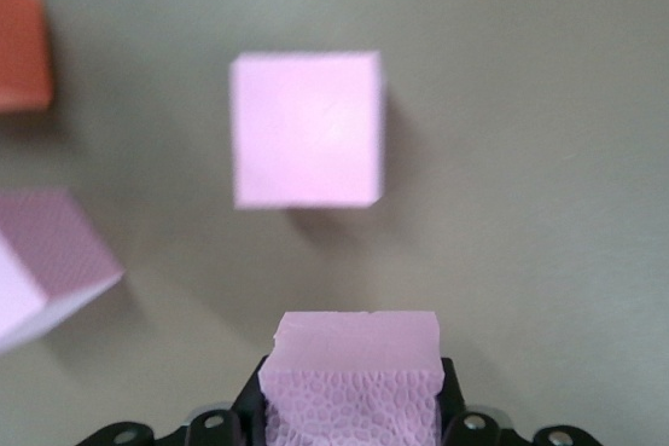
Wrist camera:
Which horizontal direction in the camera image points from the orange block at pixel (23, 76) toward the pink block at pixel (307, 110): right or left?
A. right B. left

A. right

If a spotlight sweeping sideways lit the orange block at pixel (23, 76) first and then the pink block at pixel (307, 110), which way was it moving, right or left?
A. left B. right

B. right

